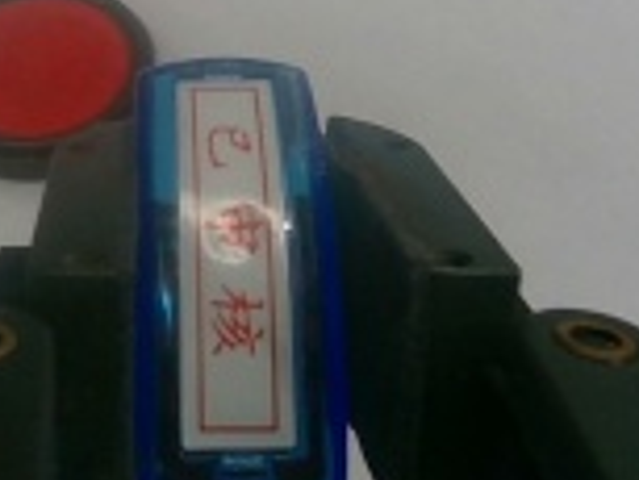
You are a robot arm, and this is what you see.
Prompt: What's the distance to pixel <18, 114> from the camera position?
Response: 0.243 meters

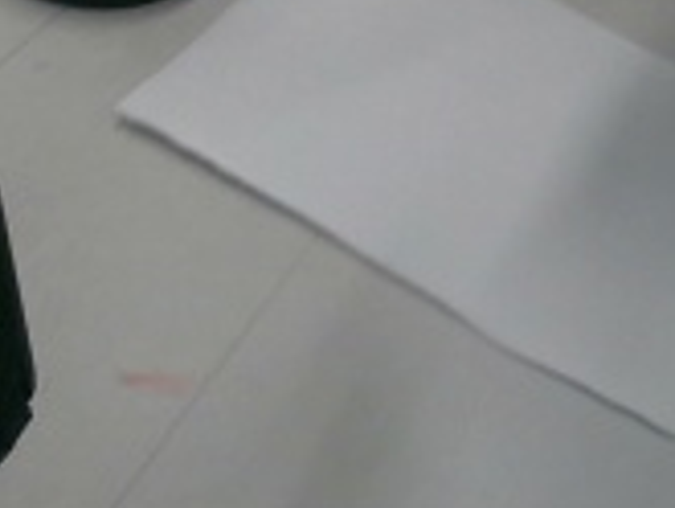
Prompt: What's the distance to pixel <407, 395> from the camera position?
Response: 0.191 meters

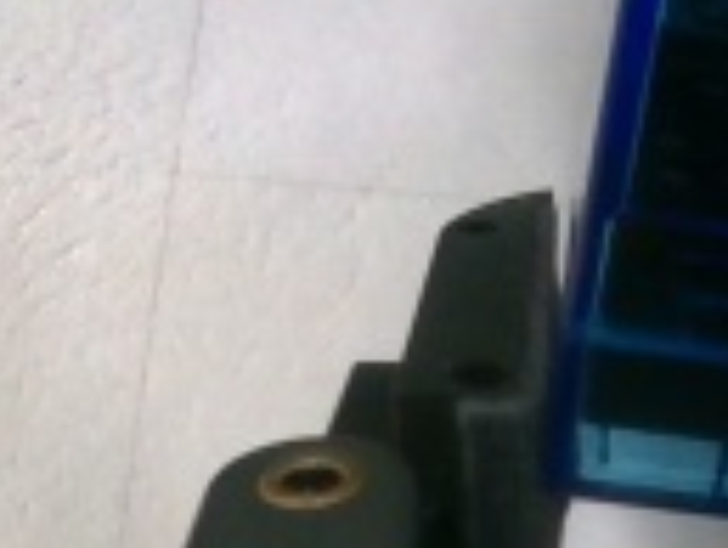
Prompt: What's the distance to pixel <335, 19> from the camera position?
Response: 0.309 meters

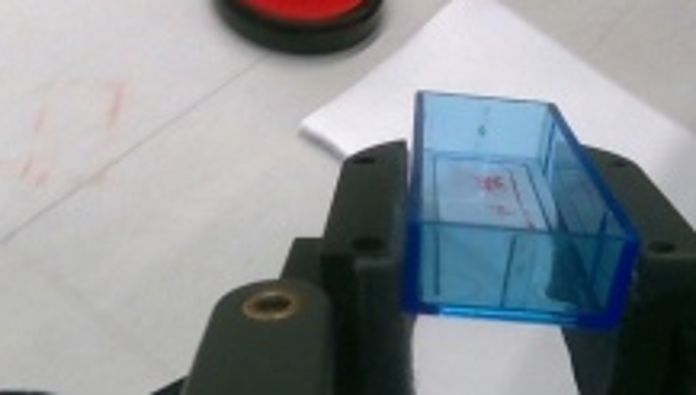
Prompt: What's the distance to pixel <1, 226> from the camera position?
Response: 0.221 meters

